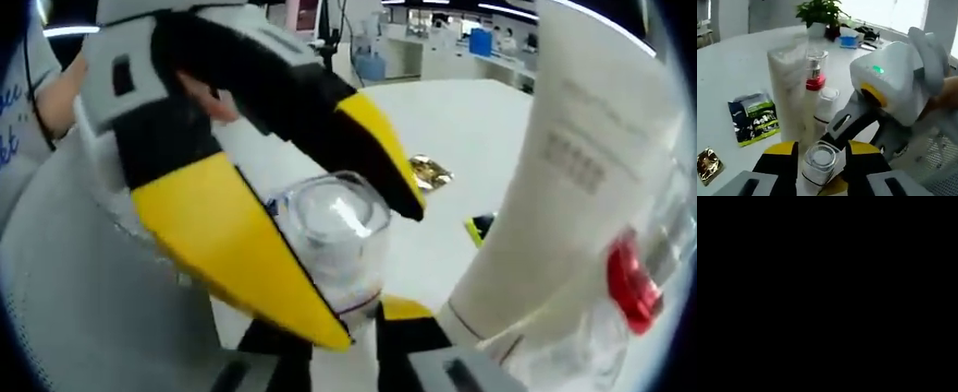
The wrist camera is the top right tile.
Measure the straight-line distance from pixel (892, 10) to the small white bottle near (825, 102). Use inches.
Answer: 92
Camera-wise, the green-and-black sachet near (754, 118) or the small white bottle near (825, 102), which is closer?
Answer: small white bottle
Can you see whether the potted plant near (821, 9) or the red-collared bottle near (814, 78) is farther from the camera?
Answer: potted plant
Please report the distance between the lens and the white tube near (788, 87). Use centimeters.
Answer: 13
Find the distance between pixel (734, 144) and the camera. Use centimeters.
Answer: 20
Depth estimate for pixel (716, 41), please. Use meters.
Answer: 1.79
